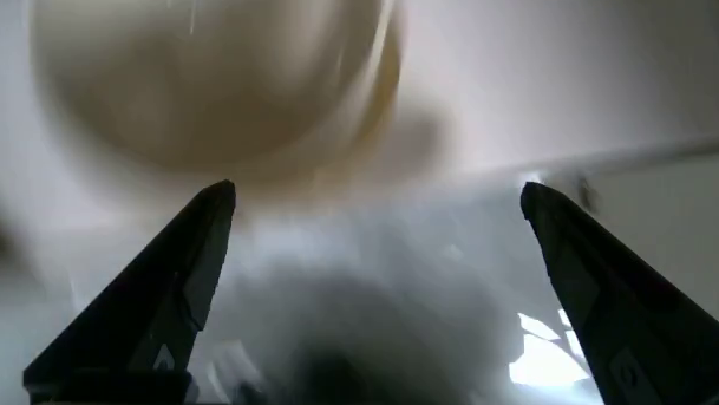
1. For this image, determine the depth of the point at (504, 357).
614 millimeters
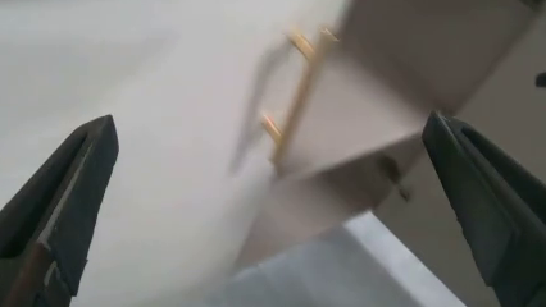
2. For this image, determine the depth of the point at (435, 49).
730 millimeters
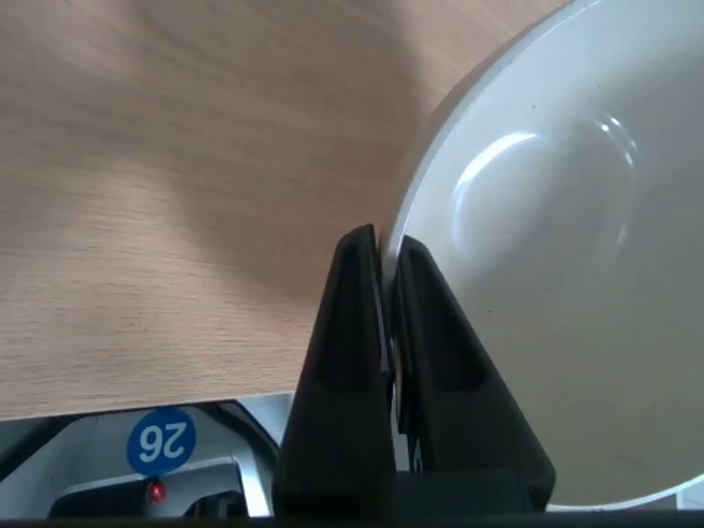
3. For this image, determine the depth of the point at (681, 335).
191 millimeters
